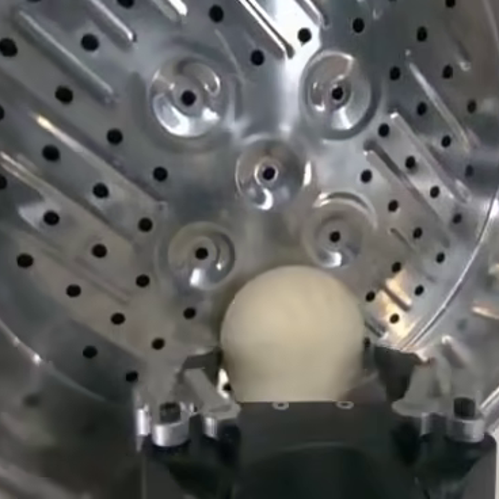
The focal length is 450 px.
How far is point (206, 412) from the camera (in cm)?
15.3
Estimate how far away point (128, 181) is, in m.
0.20
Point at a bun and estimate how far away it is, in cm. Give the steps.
Pixel: (294, 332)
Edge pixels: (223, 334), (365, 334)
Apparent size = 365 - 223 = 142 px
Actual size ≈ 7.4 cm
Depth = focal length × actual size / apparent size = 450 × 7.4 / 142 = 23.5 cm
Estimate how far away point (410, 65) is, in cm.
22.3
